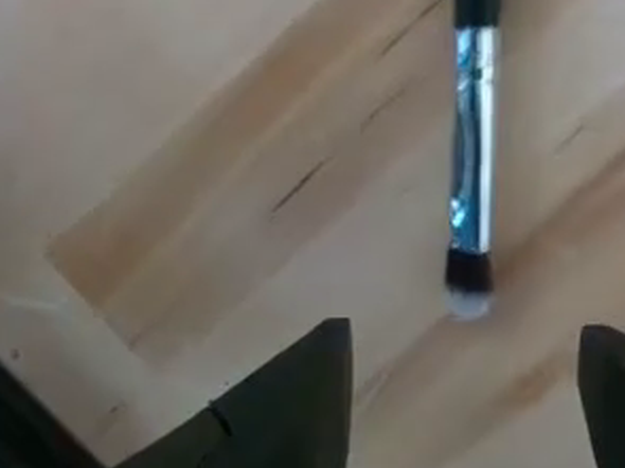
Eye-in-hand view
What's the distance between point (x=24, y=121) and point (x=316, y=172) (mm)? 62
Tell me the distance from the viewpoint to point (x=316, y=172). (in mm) 138
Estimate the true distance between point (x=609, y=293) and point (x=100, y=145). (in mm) 108
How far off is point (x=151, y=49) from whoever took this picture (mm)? 138
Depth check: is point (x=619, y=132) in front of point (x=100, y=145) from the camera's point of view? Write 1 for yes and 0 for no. 1
